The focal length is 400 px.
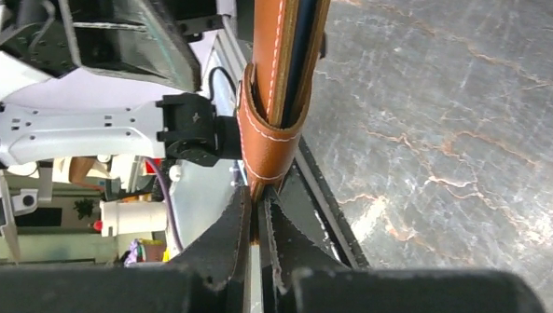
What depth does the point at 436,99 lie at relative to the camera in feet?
1.075

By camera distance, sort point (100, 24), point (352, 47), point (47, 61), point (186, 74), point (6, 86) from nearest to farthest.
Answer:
point (186, 74), point (100, 24), point (47, 61), point (6, 86), point (352, 47)

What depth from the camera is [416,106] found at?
0.347m

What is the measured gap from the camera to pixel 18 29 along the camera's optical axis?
0.951 feet

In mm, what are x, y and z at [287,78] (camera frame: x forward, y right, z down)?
(96, 3, -19)

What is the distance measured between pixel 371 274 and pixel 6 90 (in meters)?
0.419

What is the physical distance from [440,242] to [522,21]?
168 millimetres

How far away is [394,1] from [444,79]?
101 millimetres

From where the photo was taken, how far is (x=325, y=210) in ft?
1.501

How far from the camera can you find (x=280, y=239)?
9.3 centimetres

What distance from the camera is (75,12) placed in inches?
7.35

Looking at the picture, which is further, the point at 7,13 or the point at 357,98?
the point at 357,98

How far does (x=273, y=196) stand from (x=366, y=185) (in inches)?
11.13

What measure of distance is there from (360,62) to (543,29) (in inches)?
6.96

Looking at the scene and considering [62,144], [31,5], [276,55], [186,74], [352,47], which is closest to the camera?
[276,55]

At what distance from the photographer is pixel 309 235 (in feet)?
1.561

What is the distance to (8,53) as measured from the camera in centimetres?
30.9

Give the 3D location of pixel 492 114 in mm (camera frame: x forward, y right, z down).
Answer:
(286, 151, -30)

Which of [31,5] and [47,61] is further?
[47,61]

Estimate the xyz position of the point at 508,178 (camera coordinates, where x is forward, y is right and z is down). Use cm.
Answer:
(27.4, 15.5, 1.4)

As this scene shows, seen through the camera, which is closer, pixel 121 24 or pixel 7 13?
pixel 121 24

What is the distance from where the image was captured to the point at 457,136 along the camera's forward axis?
0.310 meters

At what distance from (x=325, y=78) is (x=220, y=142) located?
16.8cm
